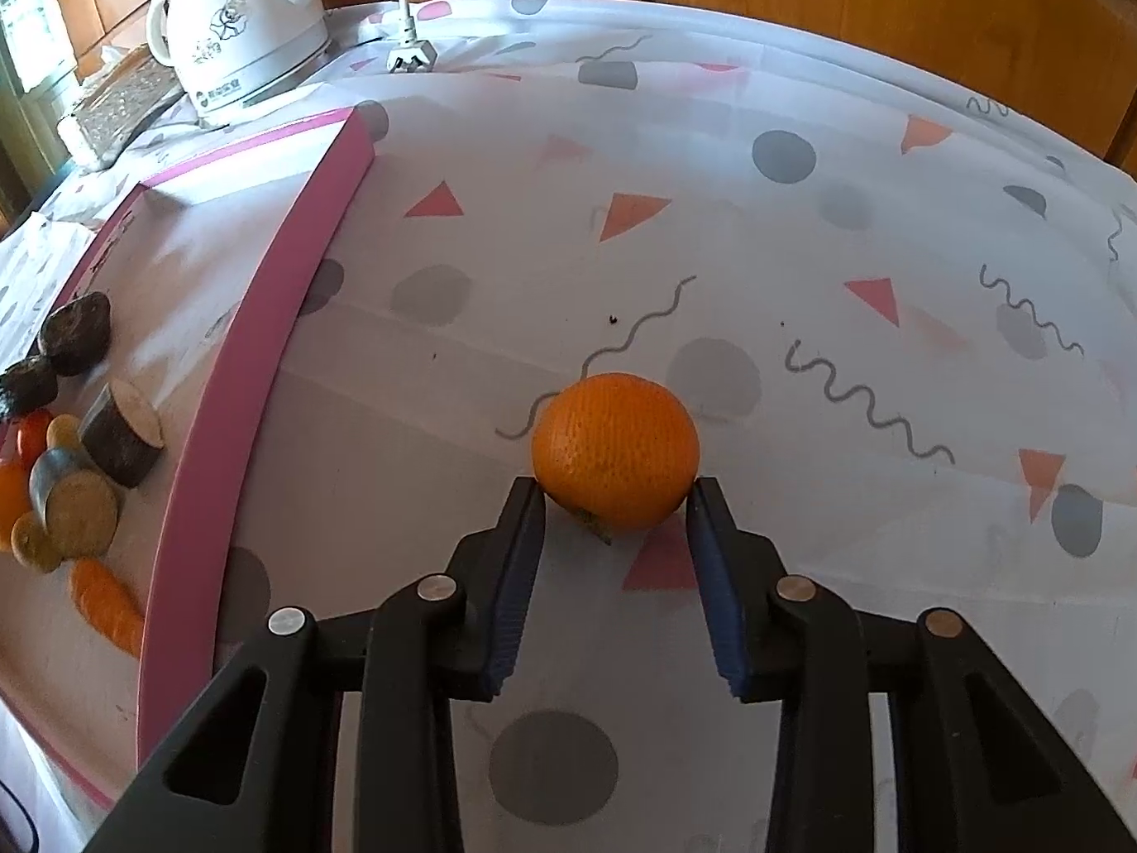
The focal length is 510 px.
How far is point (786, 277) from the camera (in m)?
0.181
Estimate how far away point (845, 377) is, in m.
0.156
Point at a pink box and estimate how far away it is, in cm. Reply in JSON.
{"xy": [254, 341], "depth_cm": 13.3}
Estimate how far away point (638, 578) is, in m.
0.120
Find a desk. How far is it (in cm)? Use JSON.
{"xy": [874, 242], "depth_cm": 19.4}
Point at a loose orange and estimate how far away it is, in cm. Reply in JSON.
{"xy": [615, 448], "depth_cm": 10.6}
